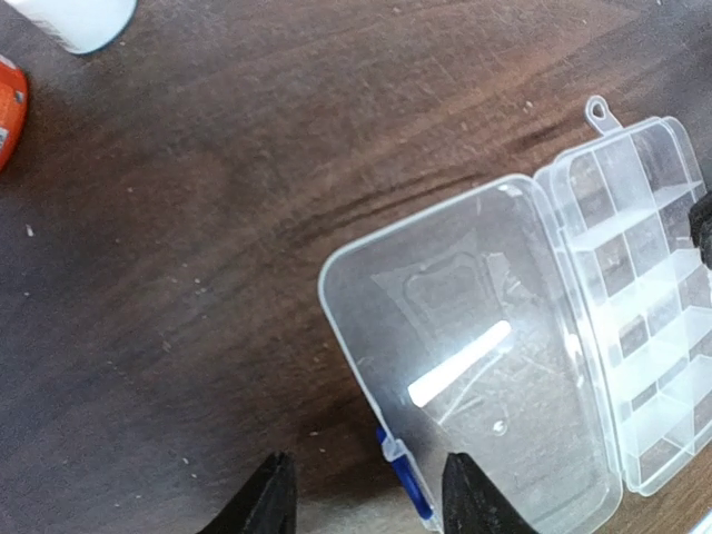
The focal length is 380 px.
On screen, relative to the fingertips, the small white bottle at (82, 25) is higher.
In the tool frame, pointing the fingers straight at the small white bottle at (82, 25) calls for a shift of 10 cm to the left and 13 cm up.
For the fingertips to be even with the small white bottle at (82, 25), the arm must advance 5 cm.
